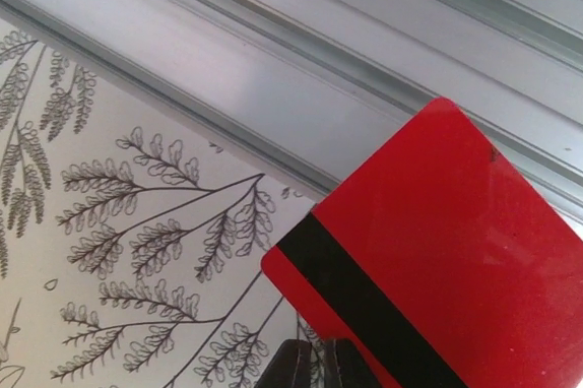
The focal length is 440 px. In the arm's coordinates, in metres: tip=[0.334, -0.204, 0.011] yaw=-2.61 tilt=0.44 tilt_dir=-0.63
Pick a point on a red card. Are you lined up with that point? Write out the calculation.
Red card: at (434, 267)
Spot straight below the gripper: (324, 360)
Offset right in the image ≈ 0.023 m
Offset up in the image ≈ 0.021 m
Image right, in the arm's axes = (cos(yaw), sin(yaw)) = (cos(-2.61), sin(-2.61)) = (-0.862, -0.507)
Image up, in the arm's axes = (-sin(yaw), cos(yaw)) = (0.507, -0.862)
Move = offset right × image right + offset up × image up = 0.023 × (-0.862, -0.507) + 0.021 × (0.507, -0.862) = (-0.009, -0.030) m
Goal = tip + move = (0.334, -0.204) + (-0.009, -0.030) = (0.325, -0.234) m
Distance to move = √((-0.009)² + (-0.030)²) = 0.031 m
Lined up (within 0.02 m)? 0.031 ≥ 0.02, so no
